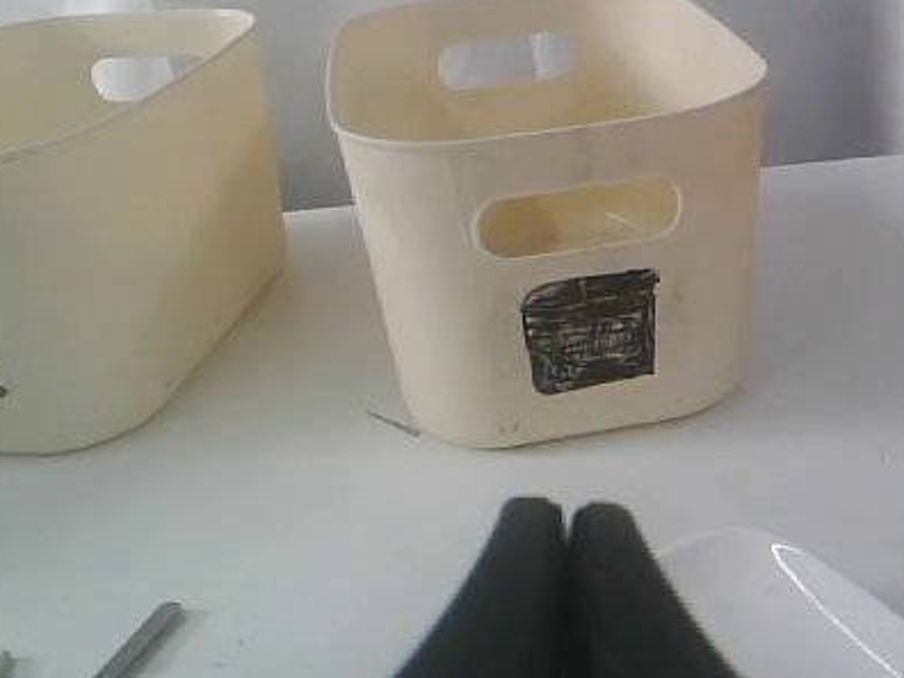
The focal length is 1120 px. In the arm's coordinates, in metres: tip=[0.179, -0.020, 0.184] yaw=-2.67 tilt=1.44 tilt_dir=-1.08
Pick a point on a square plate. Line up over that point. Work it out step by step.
Square plate: pixel (866, 667)
Spot straight below the gripper: below the picture
Offset right in the picture ≈ 0.068 m
Offset up in the picture ≈ 0.163 m
Picture right, in the arm's axes = (cos(yaw), sin(yaw)) = (cos(-2.67), sin(-2.67)) = (-0.891, -0.454)
Picture up, in the arm's axes = (-sin(yaw), cos(yaw)) = (0.454, -0.891)
Move = offset right × picture right + offset up × picture up = 0.068 × (-0.891, -0.454) + 0.163 × (0.454, -0.891) = (0.013, -0.176) m
Target = tip + move = (0.179, -0.020) + (0.013, -0.176) = (0.192, -0.196) m
Length of the move = √(0.013² + (-0.176)²) = 0.176 m
Already lined up (within 0.02 m)? 0.176 ≥ 0.02, so no
